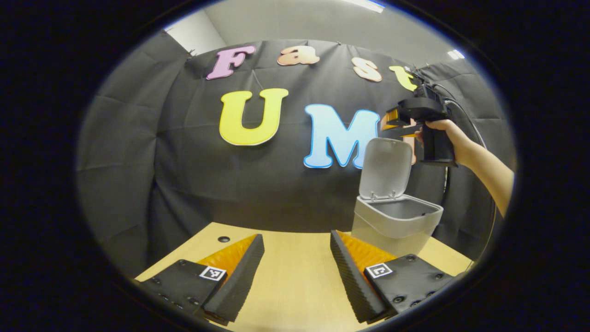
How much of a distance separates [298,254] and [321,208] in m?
0.279

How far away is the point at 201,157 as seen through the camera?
2.189ft

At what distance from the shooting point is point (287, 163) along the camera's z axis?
67.5cm

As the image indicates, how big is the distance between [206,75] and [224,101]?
35.8cm

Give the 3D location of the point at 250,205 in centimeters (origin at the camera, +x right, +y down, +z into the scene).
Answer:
(-21.2, 20.1, 69.6)

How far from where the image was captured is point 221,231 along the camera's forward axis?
0.638 meters

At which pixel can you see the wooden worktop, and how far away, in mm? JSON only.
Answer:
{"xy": [295, 276], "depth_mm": 368}

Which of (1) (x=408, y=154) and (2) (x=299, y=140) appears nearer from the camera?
(1) (x=408, y=154)

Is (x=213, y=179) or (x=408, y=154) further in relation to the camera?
(x=213, y=179)

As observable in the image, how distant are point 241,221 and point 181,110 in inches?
33.35

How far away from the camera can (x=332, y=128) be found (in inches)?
25.44

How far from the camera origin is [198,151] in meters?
0.664

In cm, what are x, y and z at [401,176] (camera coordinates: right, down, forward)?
(39.4, 2.6, 43.4)

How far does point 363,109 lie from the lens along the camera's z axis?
65.1 cm

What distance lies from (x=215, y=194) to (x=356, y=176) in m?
0.724

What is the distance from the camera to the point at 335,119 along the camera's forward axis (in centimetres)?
64.5

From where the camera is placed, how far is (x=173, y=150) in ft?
2.166
